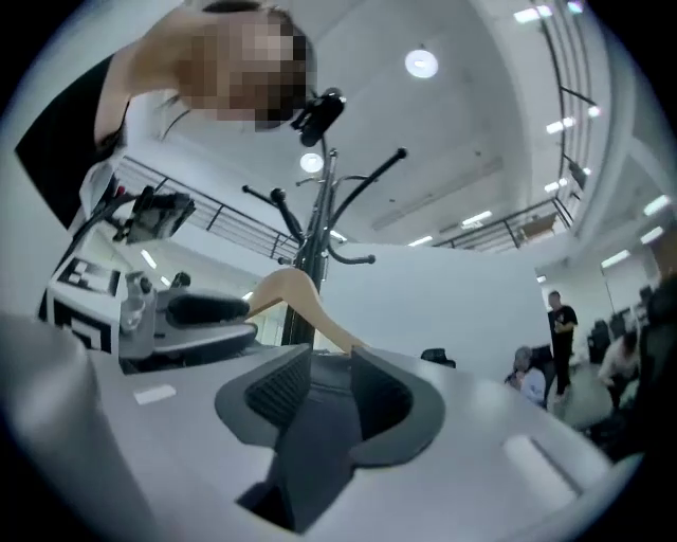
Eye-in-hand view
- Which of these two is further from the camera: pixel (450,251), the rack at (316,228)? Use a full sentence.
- Ranking pixel (450,251) and the rack at (316,228) by depth, the farther comes out as pixel (450,251).
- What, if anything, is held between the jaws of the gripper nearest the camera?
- Nothing appears to be held
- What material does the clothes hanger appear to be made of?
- Light-coloured wood
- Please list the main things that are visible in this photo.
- Gripper jaws, coat rack, hanger, people, railings, ceiling lights
